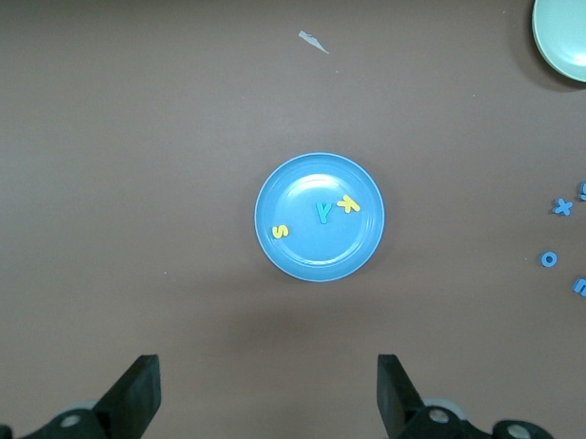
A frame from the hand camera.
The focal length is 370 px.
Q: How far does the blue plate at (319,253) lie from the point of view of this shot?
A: 22.9 inches
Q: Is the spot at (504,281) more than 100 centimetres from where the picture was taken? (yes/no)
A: no
